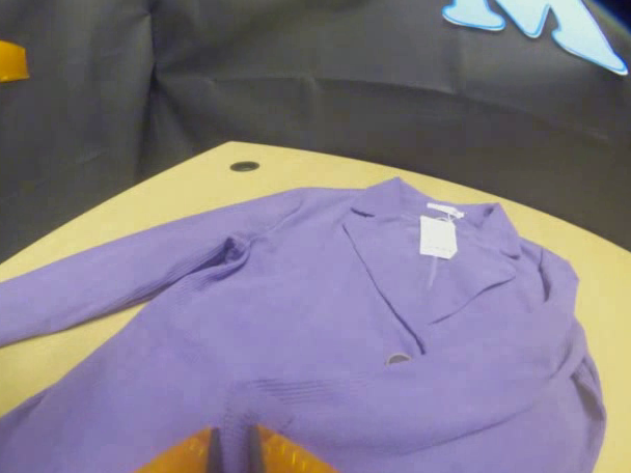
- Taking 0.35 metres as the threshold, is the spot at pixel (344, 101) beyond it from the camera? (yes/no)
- Yes.
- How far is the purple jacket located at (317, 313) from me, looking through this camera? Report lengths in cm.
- ~25.7 centimetres.
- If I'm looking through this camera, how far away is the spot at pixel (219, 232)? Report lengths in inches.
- ~13.5 inches.
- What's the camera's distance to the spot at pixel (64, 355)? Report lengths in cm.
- ~19.6 centimetres.
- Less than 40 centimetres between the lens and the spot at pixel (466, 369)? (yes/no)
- Yes.
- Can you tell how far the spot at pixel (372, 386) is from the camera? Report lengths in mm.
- ~191 millimetres.
